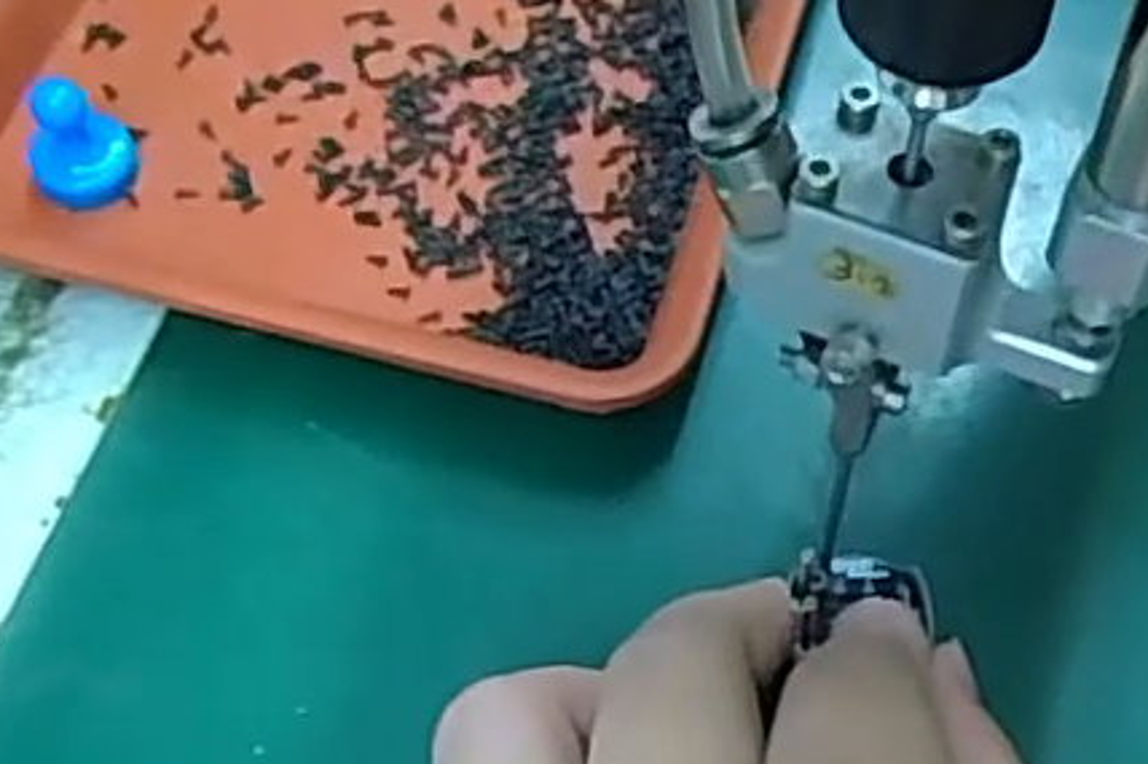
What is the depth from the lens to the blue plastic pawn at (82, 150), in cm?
29.7
